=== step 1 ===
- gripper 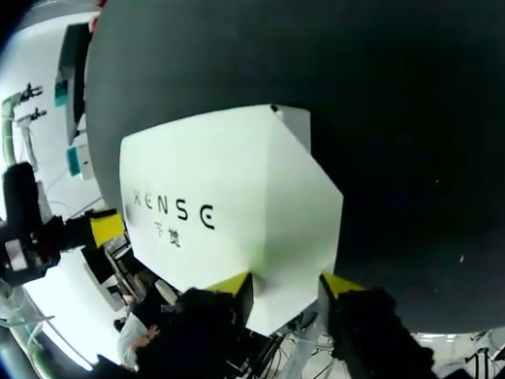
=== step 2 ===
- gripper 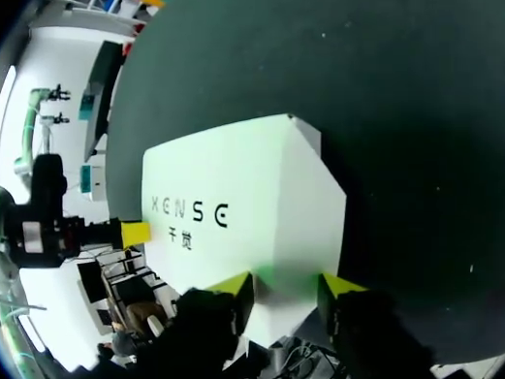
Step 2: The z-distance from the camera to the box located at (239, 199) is 11.6 centimeters.
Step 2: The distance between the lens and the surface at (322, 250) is 10.5 centimeters.
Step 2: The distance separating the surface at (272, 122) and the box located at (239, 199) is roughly 4.7 centimeters.
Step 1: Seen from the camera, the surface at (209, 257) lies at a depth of 12.7 centimeters.
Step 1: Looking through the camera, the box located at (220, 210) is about 11.3 centimeters away.
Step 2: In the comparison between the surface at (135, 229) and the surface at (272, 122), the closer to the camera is the surface at (272, 122).
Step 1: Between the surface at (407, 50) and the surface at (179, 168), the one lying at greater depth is the surface at (179, 168).
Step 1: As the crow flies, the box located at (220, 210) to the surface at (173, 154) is 5.7 centimeters.
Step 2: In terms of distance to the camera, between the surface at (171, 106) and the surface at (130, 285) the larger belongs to the surface at (130, 285).
